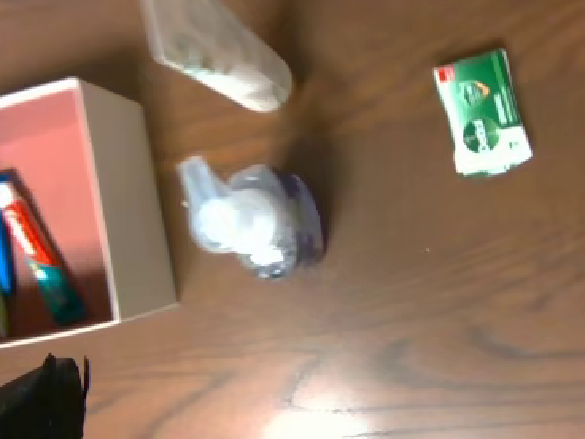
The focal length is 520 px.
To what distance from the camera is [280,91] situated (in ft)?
1.340

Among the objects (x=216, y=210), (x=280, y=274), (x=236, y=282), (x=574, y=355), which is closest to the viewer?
(x=216, y=210)

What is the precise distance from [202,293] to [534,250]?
0.286 m

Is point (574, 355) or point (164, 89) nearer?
point (574, 355)

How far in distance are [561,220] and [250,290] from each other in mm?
265

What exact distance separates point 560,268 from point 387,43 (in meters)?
0.231

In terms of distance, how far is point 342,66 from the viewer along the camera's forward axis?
440mm

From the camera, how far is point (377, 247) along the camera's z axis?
0.429m

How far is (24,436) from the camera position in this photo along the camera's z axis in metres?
0.083

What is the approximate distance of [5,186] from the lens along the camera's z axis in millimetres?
510

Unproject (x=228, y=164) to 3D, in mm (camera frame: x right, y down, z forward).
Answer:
(-56, -49, 467)

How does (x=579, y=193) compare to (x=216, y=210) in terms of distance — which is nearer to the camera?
(x=216, y=210)

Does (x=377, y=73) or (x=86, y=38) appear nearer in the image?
(x=377, y=73)

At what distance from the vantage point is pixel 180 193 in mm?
480

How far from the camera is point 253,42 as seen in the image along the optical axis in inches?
13.99

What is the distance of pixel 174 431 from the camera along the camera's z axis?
477 mm

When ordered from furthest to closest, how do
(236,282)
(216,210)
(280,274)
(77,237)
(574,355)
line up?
(77,237) > (236,282) > (574,355) > (280,274) > (216,210)

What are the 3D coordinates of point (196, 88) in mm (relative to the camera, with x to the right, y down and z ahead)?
(-87, -120, 478)

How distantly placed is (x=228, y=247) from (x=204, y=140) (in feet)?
0.634

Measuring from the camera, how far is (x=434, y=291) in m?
0.415

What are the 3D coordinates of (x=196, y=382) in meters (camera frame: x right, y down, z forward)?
(-0.085, 0.146, 0.472)

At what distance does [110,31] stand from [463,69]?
33.3cm

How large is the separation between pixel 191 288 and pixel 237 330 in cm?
5.7
